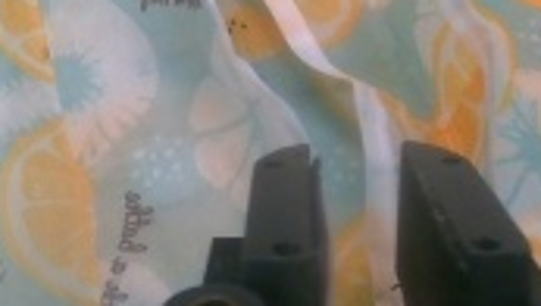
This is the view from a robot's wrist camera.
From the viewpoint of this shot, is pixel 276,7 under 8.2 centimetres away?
no
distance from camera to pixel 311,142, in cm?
14.5
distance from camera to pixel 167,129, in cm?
14.7
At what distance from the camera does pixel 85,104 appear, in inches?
6.0
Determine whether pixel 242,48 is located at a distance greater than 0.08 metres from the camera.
yes
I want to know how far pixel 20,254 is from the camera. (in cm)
12.5
